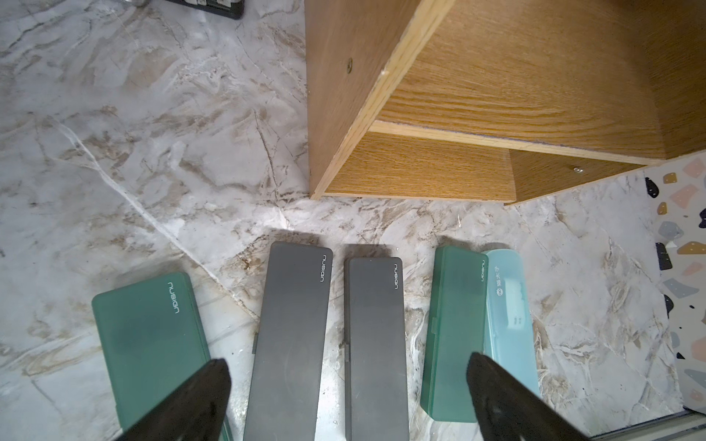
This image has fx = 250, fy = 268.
| axial distance tip to the green case at [148, 320] (inches) | 3.9 |
| hand lateral shift for the green case at [148, 320] (inches; positive means right) | -7.0 |
